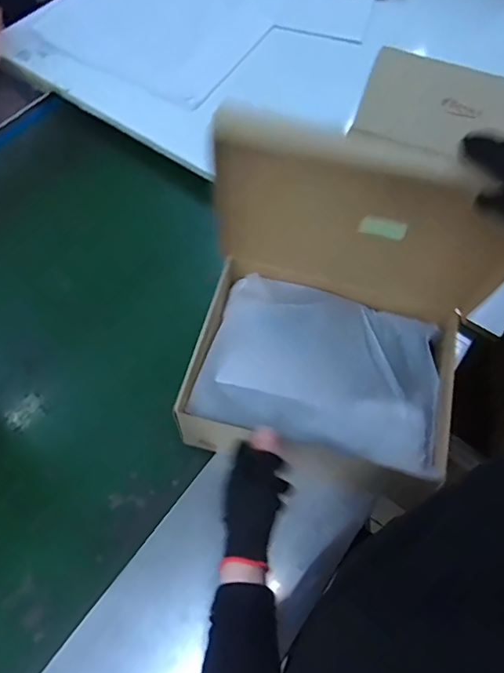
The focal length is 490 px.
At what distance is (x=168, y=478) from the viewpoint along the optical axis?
0.698 metres

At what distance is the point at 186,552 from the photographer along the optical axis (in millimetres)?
638

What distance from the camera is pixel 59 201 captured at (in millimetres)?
970

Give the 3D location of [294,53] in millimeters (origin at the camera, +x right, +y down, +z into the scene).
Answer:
(107, -701, 1267)

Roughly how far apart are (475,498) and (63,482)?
0.569 m

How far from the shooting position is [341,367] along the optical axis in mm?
656

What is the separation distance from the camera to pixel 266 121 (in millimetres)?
457

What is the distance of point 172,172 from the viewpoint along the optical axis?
39.09 inches

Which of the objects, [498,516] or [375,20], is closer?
[498,516]

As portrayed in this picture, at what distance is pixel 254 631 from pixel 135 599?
0.248 meters

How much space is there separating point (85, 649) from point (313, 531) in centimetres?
31.6

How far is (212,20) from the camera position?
1.330 meters

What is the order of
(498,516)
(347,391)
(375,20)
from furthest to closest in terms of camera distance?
1. (375,20)
2. (347,391)
3. (498,516)

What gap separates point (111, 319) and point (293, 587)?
2.024 feet

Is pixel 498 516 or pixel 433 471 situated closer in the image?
pixel 498 516

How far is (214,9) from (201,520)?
127.7 cm

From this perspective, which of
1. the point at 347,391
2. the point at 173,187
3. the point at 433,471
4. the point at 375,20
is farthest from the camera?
the point at 375,20

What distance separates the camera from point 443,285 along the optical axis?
63.2 centimetres

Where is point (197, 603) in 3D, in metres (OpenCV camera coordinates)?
(-0.070, 0.346, 0.608)

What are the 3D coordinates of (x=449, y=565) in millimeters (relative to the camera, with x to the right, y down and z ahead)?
(142, 164, 333)

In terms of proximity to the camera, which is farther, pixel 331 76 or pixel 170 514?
pixel 331 76

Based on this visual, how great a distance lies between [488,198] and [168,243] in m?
0.679

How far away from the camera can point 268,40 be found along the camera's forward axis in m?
1.272
